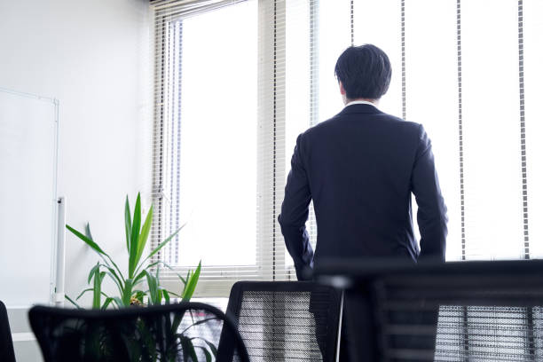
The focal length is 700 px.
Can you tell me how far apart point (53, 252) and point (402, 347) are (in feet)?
10.9

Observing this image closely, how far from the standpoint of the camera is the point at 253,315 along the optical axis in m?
1.79

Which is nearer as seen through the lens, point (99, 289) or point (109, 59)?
point (99, 289)

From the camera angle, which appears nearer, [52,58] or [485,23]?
[485,23]

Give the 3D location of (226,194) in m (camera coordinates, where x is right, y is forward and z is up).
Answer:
(-0.29, 4.54, -0.09)

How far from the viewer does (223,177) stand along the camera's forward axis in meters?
4.57

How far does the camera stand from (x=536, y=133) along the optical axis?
11.0 ft

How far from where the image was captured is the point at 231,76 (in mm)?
4633

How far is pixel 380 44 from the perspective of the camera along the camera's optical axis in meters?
3.92

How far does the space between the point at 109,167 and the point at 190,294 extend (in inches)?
39.7

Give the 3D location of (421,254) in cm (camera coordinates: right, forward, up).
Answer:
(50, 236, -25)

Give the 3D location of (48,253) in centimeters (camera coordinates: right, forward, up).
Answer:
(-121, 381, -39)

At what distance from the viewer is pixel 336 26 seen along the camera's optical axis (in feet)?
13.6

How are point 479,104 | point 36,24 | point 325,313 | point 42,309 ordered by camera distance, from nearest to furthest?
point 42,309
point 325,313
point 479,104
point 36,24

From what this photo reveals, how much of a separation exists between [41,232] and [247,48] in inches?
69.4

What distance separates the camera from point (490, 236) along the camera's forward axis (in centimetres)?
346

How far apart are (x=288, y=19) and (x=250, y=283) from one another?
282cm

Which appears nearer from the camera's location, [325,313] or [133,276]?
[325,313]

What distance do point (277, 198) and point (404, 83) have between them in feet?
3.39

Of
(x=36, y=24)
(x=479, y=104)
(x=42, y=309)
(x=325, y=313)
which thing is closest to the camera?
(x=42, y=309)

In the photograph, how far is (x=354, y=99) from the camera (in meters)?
2.47

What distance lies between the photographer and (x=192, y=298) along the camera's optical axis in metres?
4.57

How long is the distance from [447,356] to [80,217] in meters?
3.70
